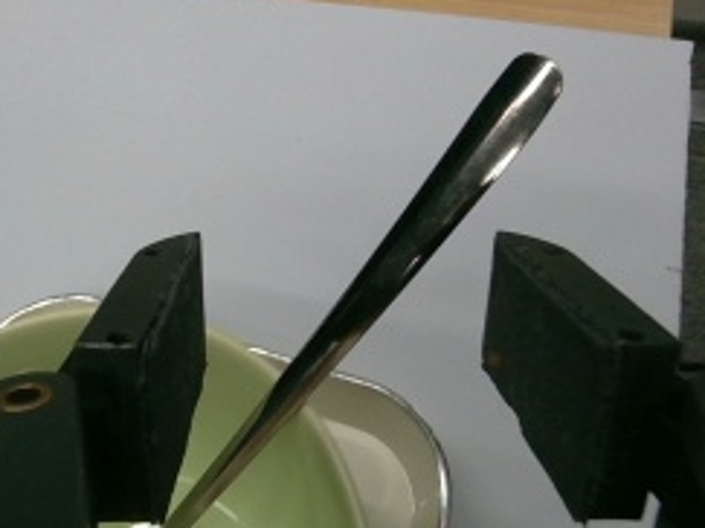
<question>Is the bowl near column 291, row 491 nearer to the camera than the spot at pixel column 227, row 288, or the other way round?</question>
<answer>the bowl near column 291, row 491</answer>
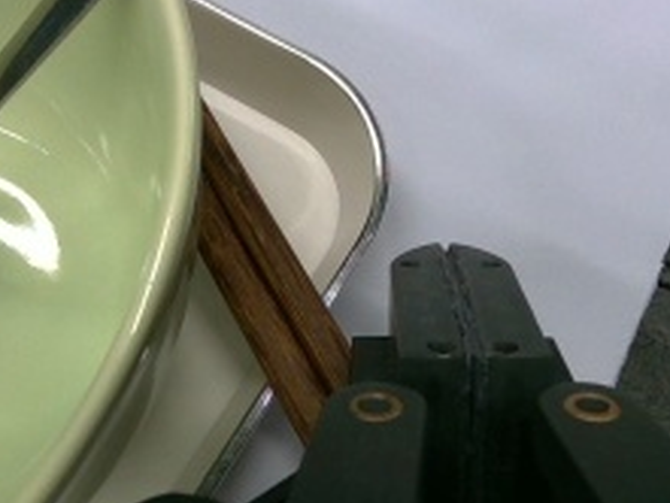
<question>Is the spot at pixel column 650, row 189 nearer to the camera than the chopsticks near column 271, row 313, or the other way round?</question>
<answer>the chopsticks near column 271, row 313</answer>
